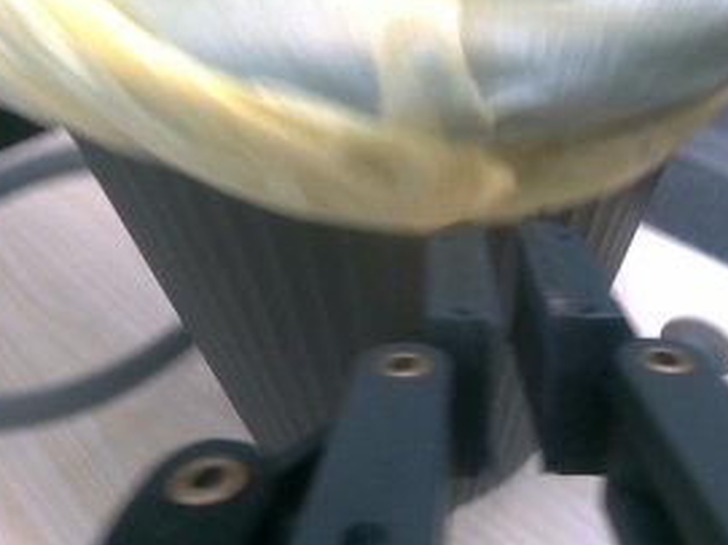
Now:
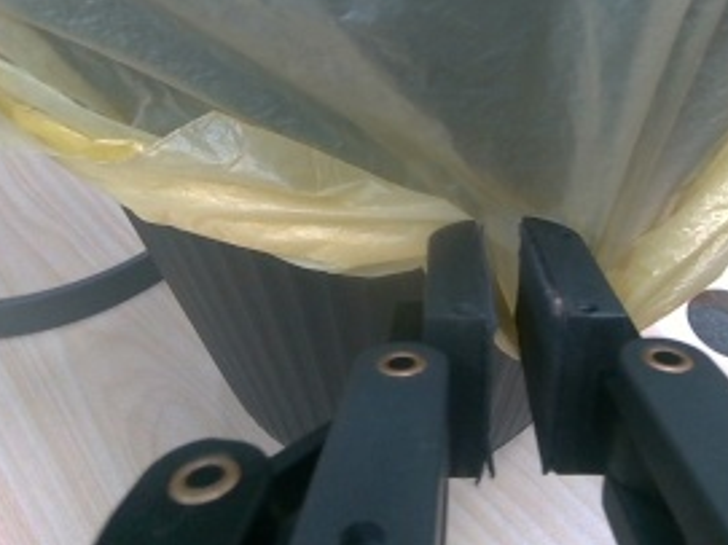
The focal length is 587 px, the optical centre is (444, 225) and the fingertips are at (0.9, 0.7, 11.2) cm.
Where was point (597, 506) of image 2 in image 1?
[597, 519]
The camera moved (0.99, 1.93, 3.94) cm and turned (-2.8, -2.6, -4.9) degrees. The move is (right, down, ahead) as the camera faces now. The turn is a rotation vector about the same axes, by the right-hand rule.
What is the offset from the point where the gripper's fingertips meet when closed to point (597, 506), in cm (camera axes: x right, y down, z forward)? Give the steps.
Same point in image 1: (597, 519)
Lens distortion: small
Corrected for the turn = (597, 519) rotated by (2.8, 2.6, 4.9) degrees = (597, 500)
Disparity in y = 500 - 506 = -6 px, too small to triangulate
Depth by eye ≈ 26.7 cm
Right of the camera = (x - centre x) * depth / focal length = (597 - 444) * 26.7 / 587 = 7.0 cm
Down from the camera = (y - centre y) * depth / focal length = (506 - 225) * 26.7 / 587 = 12.8 cm
Offset = (right, down, depth) - fingertips = (7.0, 12.8, 26.7) - (0.9, 0.7, 11.2) = (6.1, 12.1, 15.5) cm
Between the fingers? no
